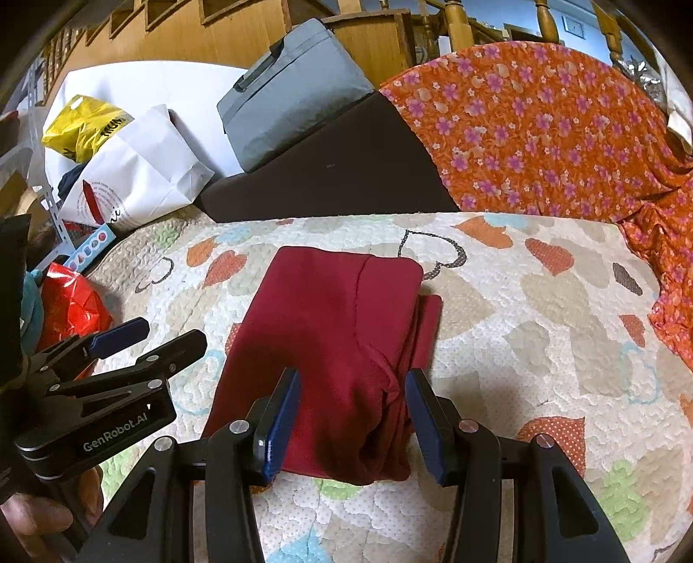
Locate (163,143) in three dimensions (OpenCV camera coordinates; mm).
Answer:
(-493, -438, 486)

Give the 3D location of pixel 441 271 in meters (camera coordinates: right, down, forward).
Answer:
(0.129, -0.049, 0.352)

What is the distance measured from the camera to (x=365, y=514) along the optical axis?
6.50 inches

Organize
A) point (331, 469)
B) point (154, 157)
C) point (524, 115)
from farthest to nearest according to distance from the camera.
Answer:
1. point (154, 157)
2. point (524, 115)
3. point (331, 469)

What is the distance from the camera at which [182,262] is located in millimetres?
496

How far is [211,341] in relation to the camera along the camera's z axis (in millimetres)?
337

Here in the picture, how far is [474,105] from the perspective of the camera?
0.328 m

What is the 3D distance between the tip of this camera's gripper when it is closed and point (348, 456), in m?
0.057

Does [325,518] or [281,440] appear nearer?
[281,440]

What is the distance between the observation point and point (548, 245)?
35.2 cm

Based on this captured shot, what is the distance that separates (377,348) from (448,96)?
1.460 feet

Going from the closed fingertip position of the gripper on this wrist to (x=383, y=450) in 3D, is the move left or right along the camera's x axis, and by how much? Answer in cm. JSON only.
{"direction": "right", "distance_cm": 2.3}

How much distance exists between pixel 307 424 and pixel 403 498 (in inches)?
4.02

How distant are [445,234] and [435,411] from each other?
0.392 metres

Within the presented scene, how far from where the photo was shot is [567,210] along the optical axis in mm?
397

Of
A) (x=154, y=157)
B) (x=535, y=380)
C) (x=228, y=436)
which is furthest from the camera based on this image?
(x=154, y=157)

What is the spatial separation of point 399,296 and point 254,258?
311 mm

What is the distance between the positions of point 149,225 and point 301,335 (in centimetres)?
65.6

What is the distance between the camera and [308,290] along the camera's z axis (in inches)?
11.15

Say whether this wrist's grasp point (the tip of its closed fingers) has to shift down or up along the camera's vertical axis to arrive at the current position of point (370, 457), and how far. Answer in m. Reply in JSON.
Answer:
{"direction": "down", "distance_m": 0.061}

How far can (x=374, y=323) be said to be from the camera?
226 mm

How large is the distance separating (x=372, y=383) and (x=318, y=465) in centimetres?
6.8

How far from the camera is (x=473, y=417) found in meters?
0.209

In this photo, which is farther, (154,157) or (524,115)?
(154,157)

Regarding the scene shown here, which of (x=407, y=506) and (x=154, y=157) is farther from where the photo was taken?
(x=154, y=157)

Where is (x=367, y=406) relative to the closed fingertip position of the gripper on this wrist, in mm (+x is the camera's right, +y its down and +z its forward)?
(12, 31, 44)

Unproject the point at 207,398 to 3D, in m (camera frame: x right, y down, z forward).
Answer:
(-0.164, 0.107, 0.269)
